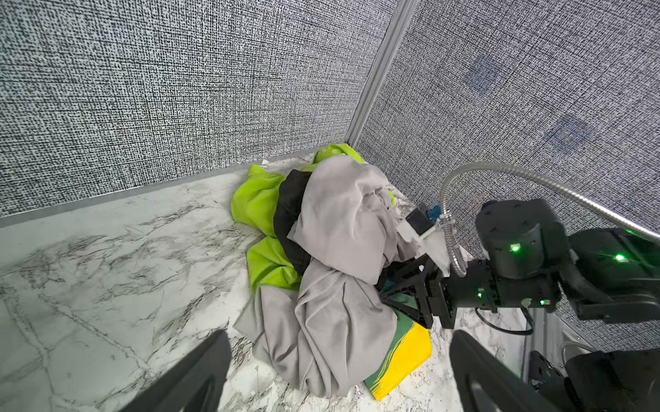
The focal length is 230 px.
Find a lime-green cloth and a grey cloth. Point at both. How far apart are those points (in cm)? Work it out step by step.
Lime-green cloth: pixel (271, 271), depth ≈ 37.8 cm
Grey cloth: pixel (344, 229), depth ≈ 33.4 cm
Gap in the image plane ≈ 13.7 cm
Depth gap = 37.8 − 33.4 = 4.4 cm
Straight-line distance = √(gap in the image plane² + depth gap²) = √(13.7² + 4.4²) = 14.4 cm
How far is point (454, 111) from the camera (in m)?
0.646
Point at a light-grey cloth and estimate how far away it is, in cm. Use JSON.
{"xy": [321, 332], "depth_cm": 33.5}
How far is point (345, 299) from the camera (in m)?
0.337
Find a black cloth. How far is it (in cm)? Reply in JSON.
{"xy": [292, 187], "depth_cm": 40.5}
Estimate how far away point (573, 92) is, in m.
0.498
